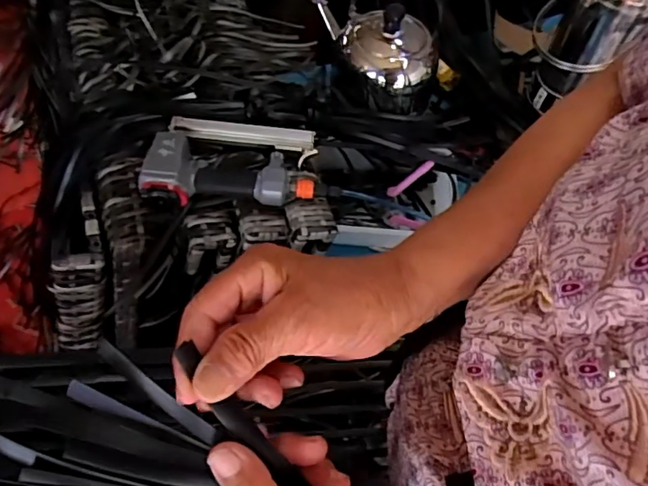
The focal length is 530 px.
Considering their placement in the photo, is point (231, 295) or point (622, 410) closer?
point (622, 410)

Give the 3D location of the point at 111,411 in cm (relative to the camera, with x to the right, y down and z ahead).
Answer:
(-10.1, 8.0, 25.0)

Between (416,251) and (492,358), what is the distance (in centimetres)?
6.8

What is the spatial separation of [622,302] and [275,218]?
0.602 meters

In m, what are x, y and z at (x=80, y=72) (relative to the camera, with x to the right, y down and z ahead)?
(-0.407, -0.286, 0.880)

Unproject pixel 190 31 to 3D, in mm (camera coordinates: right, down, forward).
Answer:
(-236, -375, 935)

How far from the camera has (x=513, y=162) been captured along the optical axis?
33.4 centimetres

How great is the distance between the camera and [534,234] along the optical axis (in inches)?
11.41

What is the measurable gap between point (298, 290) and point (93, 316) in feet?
2.234

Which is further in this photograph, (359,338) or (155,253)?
(155,253)

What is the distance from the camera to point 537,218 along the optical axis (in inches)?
11.61

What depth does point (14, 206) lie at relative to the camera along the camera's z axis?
160.9cm

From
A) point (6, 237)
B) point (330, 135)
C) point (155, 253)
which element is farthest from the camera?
point (6, 237)

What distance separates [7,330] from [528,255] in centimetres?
147.4

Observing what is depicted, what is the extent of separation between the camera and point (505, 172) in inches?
13.03

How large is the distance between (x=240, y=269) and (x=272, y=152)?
1.795 feet

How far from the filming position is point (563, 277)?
220 millimetres

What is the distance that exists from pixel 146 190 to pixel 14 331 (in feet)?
3.090

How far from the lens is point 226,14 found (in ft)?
3.254

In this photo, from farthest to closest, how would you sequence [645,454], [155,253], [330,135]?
[330,135] > [155,253] > [645,454]

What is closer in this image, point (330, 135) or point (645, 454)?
point (645, 454)

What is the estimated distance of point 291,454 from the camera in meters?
0.269

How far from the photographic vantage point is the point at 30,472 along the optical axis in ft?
0.762
